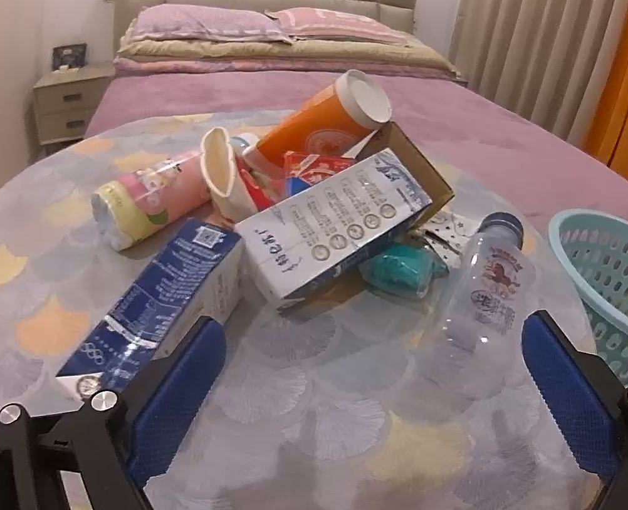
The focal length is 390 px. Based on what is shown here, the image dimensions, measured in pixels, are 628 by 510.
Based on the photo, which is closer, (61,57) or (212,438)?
(212,438)

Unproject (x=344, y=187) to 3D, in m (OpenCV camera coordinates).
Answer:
(0.020, -0.045, 0.256)

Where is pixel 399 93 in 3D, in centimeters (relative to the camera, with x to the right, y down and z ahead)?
(33.4, -65.3, 143.6)

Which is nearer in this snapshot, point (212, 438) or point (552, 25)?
point (212, 438)

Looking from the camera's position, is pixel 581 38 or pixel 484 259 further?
pixel 581 38

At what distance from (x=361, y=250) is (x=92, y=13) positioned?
7.827ft

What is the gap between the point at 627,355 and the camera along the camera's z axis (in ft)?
0.919

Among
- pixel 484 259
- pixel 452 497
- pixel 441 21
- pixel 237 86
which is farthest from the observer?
pixel 441 21

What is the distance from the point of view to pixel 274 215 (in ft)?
0.780

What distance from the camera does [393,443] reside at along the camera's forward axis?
0.611ft

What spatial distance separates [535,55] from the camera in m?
1.774

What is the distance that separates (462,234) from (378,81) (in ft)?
4.719

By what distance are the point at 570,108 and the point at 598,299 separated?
1.962 m

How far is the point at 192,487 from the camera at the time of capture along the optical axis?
0.518 ft

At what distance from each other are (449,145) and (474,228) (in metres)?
0.775

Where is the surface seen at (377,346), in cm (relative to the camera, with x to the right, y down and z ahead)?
(3.9, 5.8, 23.7)

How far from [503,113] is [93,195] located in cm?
165.2

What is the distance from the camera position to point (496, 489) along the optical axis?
0.162 metres

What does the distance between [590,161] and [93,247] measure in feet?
4.943

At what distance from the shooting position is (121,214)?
246mm

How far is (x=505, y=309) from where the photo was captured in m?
0.205

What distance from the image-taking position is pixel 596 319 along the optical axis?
0.959ft

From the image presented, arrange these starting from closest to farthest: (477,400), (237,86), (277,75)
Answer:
(477,400)
(237,86)
(277,75)
